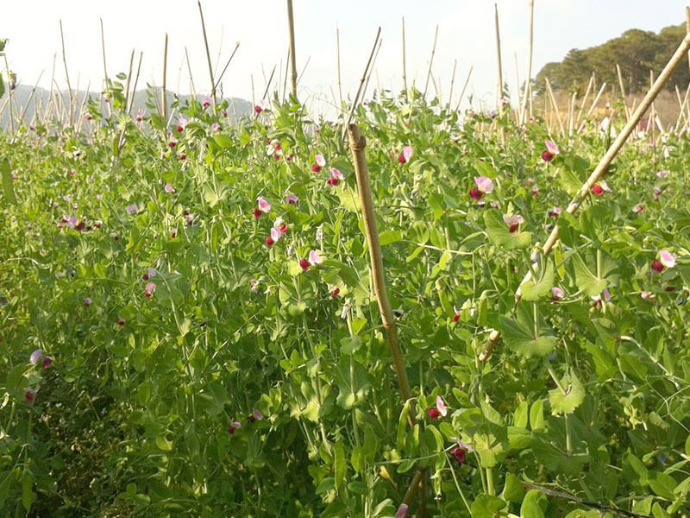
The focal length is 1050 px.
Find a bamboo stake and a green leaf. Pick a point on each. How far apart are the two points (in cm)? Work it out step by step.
Bamboo stake: pixel (376, 256), depth ≈ 179.8 cm
Green leaf: pixel (526, 337), depth ≈ 171.7 cm
Gap in the image plane ≈ 27.7 cm
Depth gap = 179.8 - 171.7 = 8.1 cm
Distance = √(gap in the image plane² + depth gap²) = √(27.7² + 8.1²) = 28.9 cm
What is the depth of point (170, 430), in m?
2.29
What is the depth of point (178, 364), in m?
2.28
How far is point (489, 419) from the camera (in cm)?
171.6
